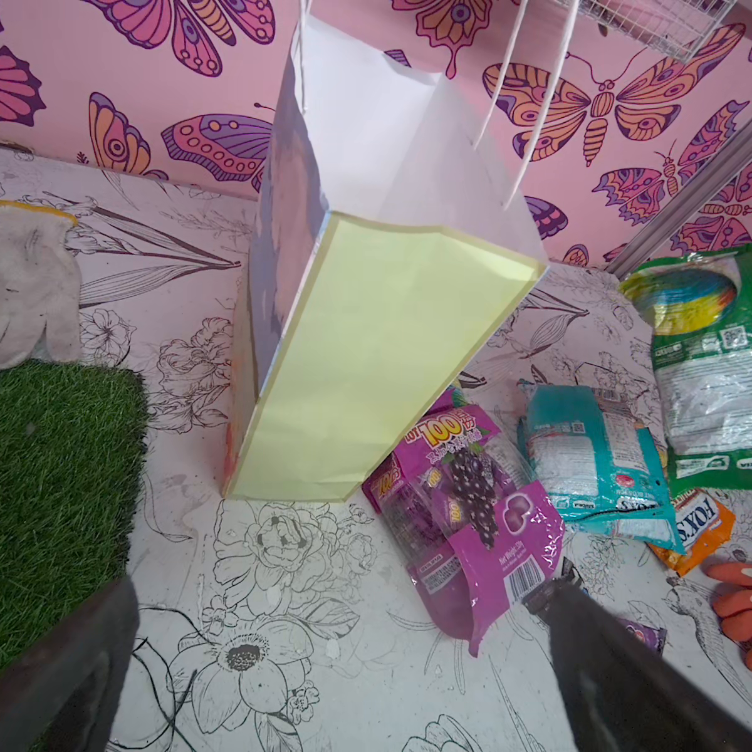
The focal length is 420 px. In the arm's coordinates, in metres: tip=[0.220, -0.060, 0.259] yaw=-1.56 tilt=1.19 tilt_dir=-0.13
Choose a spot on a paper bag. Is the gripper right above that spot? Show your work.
Paper bag: at (394, 262)
Spot straight below the gripper: (211, 703)
Error right in the picture ≈ 0.026 m
Error up in the picture ≈ 0.126 m
Picture right, in the arm's axes = (cos(yaw), sin(yaw)) = (cos(-1.56), sin(-1.56)) = (0.011, -1.000)
Picture up, in the arm's axes = (-sin(yaw), cos(yaw)) = (1.000, 0.011)
Move = error right · picture right + error up · picture up = 0.026 · (0.011, -1.000) + 0.126 · (1.000, 0.011) = (0.126, -0.025) m
Goal = tip + move = (0.220, -0.060) + (0.126, -0.025) = (0.346, -0.085) m
Length of the move = √(0.126² + (-0.025)²) = 0.128 m
Lined up (within 0.02 m)? 0.128 ≥ 0.02, so no
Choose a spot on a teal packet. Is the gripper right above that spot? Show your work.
Teal packet: at (591, 452)
Spot straight below the gripper: (211, 703)
Error right in the picture ≈ 0.351 m
Error up in the picture ≈ 0.197 m
Picture right, in the arm's axes = (cos(yaw), sin(yaw)) = (cos(-1.56), sin(-1.56)) = (0.011, -1.000)
Picture up, in the arm's axes = (-sin(yaw), cos(yaw)) = (1.000, 0.011)
Move = error right · picture right + error up · picture up = 0.351 · (0.011, -1.000) + 0.197 · (1.000, 0.011) = (0.201, -0.349) m
Goal = tip + move = (0.220, -0.060) + (0.201, -0.349) = (0.421, -0.409) m
Length of the move = √(0.201² + (-0.349)²) = 0.403 m
Lined up (within 0.02 m)? 0.403 ≥ 0.02, so no
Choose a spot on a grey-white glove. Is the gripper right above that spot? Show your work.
Grey-white glove: at (10, 291)
Spot straight below the gripper: (211, 703)
Error right in the picture ≈ -0.232 m
Error up in the picture ≈ 0.283 m
Picture right, in the arm's axes = (cos(yaw), sin(yaw)) = (cos(-1.56), sin(-1.56)) = (0.011, -1.000)
Picture up, in the arm's axes = (-sin(yaw), cos(yaw)) = (1.000, 0.011)
Move = error right · picture right + error up · picture up = -0.232 · (0.011, -1.000) + 0.283 · (1.000, 0.011) = (0.280, 0.235) m
Goal = tip + move = (0.220, -0.060) + (0.280, 0.235) = (0.500, 0.175) m
Length of the move = √(0.280² + 0.235²) = 0.366 m
Lined up (within 0.02 m)? 0.366 ≥ 0.02, so no
